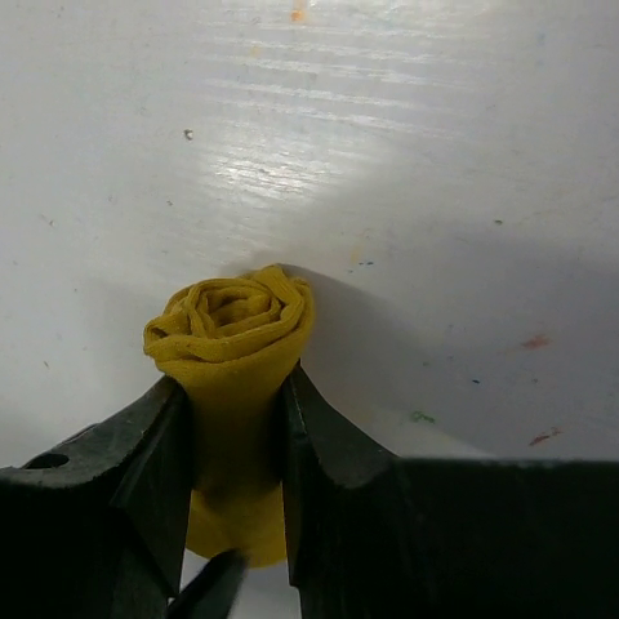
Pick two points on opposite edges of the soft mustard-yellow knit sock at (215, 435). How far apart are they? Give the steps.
True size ≈ 8.3 cm
Edges: (201, 555), (235, 278)
Size in the image = √((235 − 201)² + (555 − 278)²) = 279 px
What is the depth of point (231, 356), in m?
0.116
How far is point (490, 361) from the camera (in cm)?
12.6
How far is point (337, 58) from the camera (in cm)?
11.3
